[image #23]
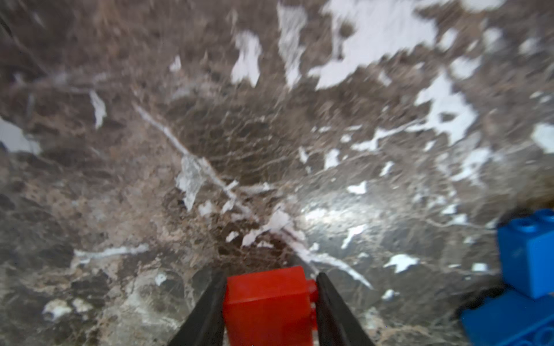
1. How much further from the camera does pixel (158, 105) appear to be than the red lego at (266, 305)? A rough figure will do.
23 millimetres
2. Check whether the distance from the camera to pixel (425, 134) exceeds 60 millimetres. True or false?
true
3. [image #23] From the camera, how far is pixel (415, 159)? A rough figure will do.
114 millimetres
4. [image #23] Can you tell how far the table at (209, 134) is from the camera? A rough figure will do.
106 millimetres
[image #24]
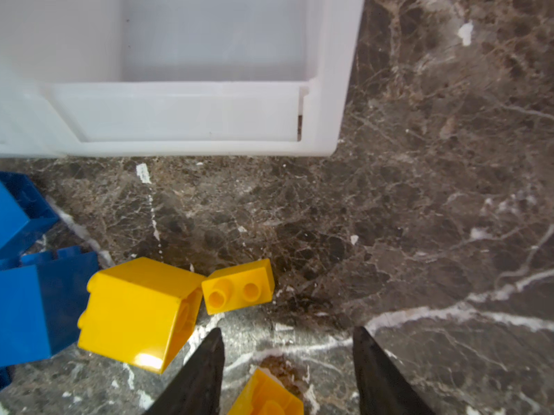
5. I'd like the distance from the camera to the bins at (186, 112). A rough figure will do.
89 millimetres
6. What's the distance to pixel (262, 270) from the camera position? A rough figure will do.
111 millimetres
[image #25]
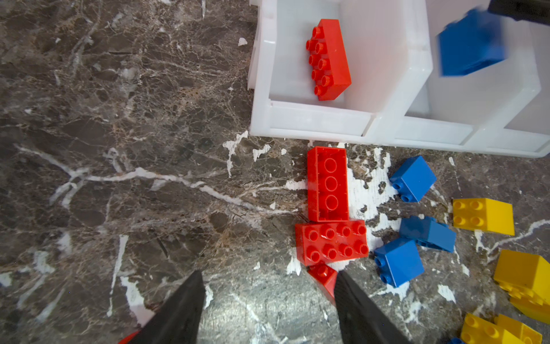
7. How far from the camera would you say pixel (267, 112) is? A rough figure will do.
152 millimetres
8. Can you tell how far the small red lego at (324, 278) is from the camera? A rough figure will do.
160 millimetres
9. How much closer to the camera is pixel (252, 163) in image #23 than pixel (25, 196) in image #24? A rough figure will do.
21 millimetres
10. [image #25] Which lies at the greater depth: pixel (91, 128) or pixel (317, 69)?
pixel (317, 69)
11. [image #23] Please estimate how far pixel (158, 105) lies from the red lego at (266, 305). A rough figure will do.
103 millimetres
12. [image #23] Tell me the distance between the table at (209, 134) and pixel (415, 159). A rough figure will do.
119 millimetres
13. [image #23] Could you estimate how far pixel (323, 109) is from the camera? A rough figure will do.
107 millimetres
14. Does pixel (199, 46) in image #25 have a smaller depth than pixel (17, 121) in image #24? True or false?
false
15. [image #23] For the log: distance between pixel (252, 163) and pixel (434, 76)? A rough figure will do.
110 millimetres
